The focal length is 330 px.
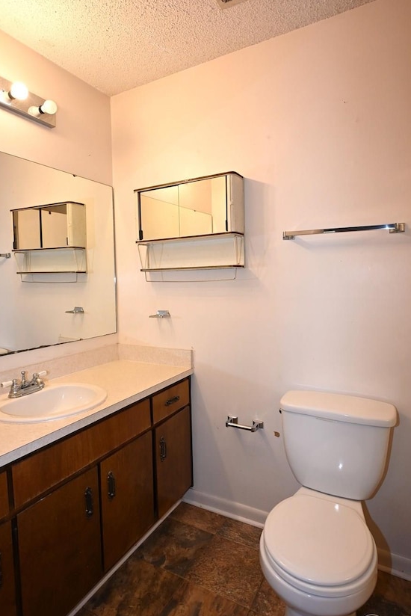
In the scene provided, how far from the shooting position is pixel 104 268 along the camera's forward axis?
2.14m

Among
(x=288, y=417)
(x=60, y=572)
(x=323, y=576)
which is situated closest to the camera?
(x=323, y=576)

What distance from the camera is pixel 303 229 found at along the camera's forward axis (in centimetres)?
166

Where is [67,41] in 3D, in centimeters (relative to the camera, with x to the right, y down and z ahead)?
(-68, -131, 163)

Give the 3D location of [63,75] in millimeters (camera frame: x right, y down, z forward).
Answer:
(-792, -1288, 1831)

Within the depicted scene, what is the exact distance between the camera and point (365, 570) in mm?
1077

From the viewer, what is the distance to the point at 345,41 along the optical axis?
5.04 ft

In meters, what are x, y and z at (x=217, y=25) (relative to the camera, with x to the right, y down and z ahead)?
(0.05, -1.33, 1.57)

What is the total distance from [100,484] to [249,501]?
3.05 feet

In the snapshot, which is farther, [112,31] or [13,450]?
[112,31]

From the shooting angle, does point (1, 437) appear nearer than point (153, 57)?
Yes

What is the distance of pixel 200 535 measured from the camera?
1816mm

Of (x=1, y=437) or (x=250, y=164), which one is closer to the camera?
(x=1, y=437)

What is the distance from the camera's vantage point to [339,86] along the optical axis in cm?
156

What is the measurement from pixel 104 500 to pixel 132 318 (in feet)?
3.55

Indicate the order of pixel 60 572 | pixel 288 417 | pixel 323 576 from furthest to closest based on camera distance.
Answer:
pixel 288 417
pixel 60 572
pixel 323 576

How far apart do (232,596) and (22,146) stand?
232 centimetres

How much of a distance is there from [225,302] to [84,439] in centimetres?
99

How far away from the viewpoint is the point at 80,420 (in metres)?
1.29

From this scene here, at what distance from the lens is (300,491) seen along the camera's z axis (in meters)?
1.48

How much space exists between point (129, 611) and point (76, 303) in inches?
58.0

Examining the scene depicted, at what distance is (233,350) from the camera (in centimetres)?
188

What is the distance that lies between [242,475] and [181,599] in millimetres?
642
